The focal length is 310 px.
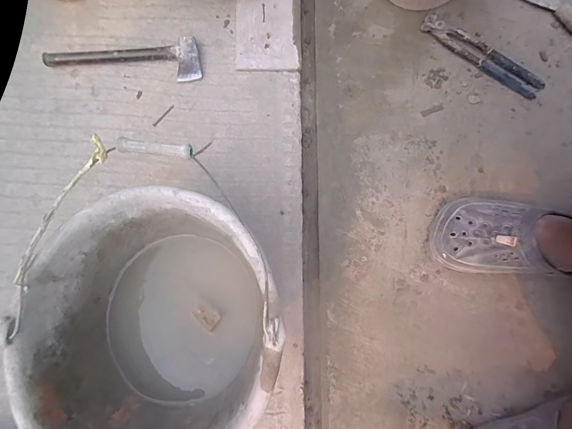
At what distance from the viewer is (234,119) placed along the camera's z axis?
54.8 centimetres

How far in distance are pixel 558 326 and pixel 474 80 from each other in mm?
408

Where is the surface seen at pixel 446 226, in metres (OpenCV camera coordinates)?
(0.234, 0.018, 0.447)

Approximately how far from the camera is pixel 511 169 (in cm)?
49.7

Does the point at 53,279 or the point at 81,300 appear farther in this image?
the point at 81,300

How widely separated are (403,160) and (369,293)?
22.8 cm

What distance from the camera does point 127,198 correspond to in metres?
0.330

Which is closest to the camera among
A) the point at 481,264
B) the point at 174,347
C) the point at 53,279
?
the point at 53,279

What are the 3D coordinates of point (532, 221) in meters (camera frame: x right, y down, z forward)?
(0.340, 0.009, 0.423)

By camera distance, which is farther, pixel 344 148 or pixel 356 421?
pixel 344 148

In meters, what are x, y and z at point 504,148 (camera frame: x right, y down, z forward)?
(0.361, -0.109, 0.505)

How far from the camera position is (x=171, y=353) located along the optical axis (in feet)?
1.662

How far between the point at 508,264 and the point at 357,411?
0.301 metres

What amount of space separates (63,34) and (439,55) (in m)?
0.692

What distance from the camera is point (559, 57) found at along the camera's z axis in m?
0.521

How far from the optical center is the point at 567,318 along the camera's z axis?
1.447 feet

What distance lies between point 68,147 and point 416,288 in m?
0.633

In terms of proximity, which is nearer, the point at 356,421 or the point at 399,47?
the point at 356,421

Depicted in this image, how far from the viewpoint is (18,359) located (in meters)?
0.294

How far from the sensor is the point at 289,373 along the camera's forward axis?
0.477 m

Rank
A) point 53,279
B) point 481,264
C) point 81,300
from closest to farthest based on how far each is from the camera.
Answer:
point 53,279, point 81,300, point 481,264

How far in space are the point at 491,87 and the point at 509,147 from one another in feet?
0.359

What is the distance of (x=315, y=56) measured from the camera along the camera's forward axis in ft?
1.877
